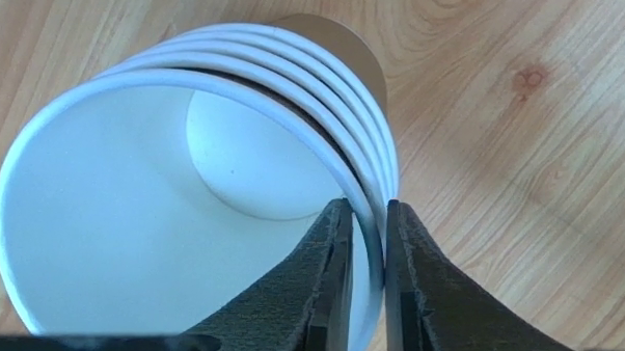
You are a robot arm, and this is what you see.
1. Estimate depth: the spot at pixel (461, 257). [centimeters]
30 centimeters
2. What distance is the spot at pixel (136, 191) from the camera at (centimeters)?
20 centimeters
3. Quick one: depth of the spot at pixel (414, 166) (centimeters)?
29 centimeters
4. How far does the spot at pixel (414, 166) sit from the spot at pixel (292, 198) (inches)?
4 inches
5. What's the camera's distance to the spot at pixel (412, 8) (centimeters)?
26 centimeters
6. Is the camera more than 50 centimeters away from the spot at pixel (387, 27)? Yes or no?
no
